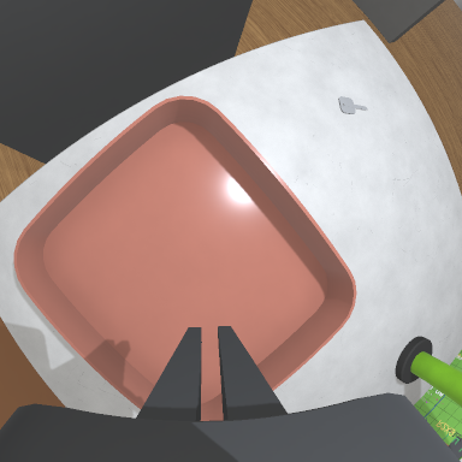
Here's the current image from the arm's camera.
Operator: Tell me whether the key at (349, 106) sits left of the fingers. Return a boolean.
Robot: False
Operator: Move the end effector until it points at the spot at pixel (193, 114) — how far in each direction, sideways and vertical? Answer in cm. Leave out the unit. Count right and up as positive.
Robot: -1.6, 15.6
Operator: How far forward until the jaws are level with the bin at (183, 255)? Answer in cm. Leave out the unit.
Robot: 17.7
Operator: Determine whether the spot at pixel (380, 308) is within 17 cm of the end-effector fingertips. Return a boolean.
Robot: False
Operator: In the wrist camera image, does the gripper need to move up or down to point straight at the key at (349, 106)?
Robot: up
Operator: How far are the fingers' ends from the spot at pixel (375, 276)? Answer in cm. Leave out the unit.
Robot: 32.1
Operator: Tell me whether the bin at (183, 255) sits left of the fingers. Return a boolean.
Robot: True
